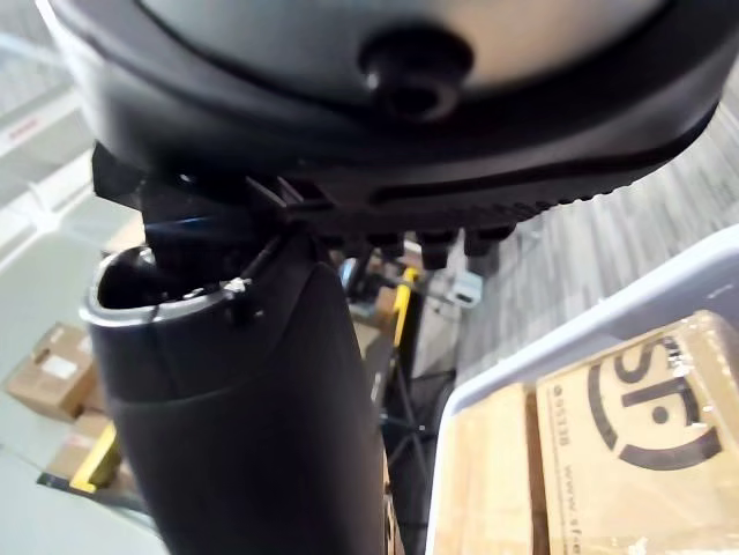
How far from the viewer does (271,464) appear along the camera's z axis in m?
0.06

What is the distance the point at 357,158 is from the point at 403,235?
0.03 metres

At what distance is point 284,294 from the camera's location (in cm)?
6.1

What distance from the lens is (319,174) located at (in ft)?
0.20

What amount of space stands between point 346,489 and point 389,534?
0.189 feet

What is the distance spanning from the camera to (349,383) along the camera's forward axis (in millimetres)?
71

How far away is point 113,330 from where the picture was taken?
52 mm

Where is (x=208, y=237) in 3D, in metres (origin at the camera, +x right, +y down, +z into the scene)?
(-0.032, -0.008, 0.065)

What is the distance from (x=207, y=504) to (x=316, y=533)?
0.02 meters

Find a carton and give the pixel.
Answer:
(624, 428)

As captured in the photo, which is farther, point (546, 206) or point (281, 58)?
point (546, 206)

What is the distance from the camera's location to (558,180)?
0.07 meters

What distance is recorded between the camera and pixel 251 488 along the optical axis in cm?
6.1

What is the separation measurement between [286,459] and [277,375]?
1.6 centimetres

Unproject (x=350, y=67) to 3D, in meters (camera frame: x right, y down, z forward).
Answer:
(-0.004, -0.032, 0.051)

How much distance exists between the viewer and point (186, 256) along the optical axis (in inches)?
2.57
